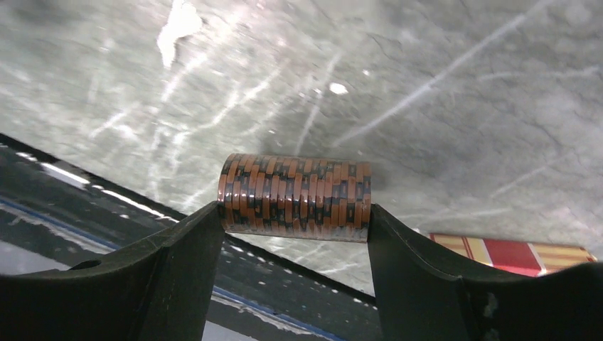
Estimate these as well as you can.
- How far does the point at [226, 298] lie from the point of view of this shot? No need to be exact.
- 11 inches
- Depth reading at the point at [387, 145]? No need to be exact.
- 7 inches
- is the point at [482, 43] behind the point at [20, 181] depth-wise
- no
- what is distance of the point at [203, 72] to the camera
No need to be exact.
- 6 inches
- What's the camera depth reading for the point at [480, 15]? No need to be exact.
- 5 inches
